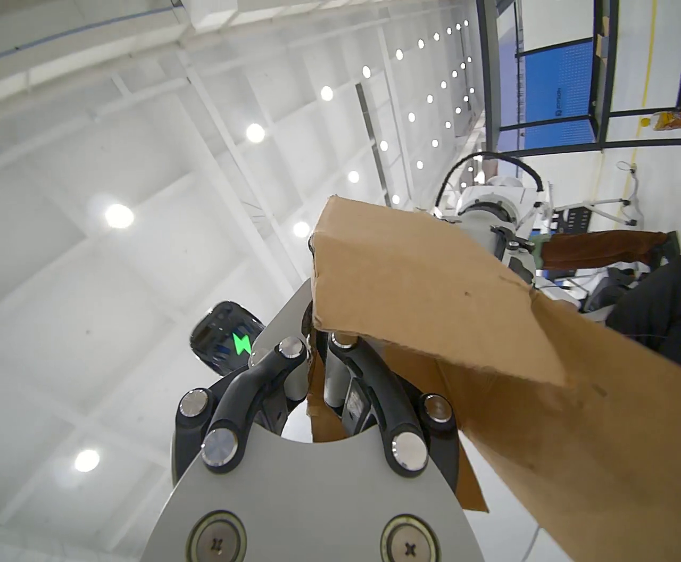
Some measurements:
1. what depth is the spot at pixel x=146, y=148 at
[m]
~3.47m
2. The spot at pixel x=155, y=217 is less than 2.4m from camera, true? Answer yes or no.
No
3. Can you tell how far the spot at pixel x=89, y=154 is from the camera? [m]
~3.13m
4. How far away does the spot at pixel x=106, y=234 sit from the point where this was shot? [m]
~3.35m
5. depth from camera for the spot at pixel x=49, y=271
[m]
~3.07m
